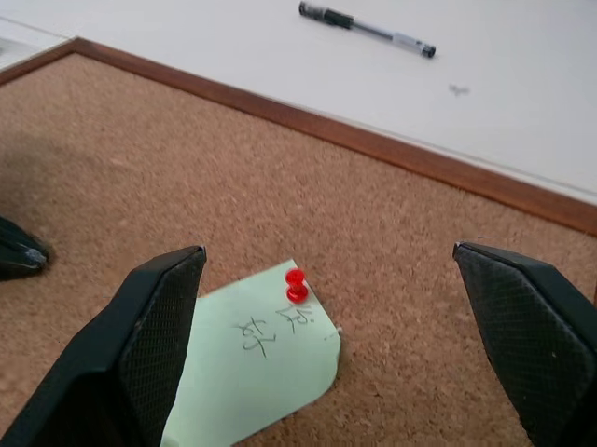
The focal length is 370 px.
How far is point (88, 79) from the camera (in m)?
0.252
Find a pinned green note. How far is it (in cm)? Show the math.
Location: (257, 372)
Endpoints: (202, 298), (271, 424)
Size in pixels = √((271 − 202)² + (424 − 298)²) = 144 px
True size ≈ 4.9 cm
Depth = focal length × true size ÷ size in pixels = 370 × 4.9 ÷ 144 = 12.6 cm
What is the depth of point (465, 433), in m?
0.102
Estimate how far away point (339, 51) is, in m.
0.297
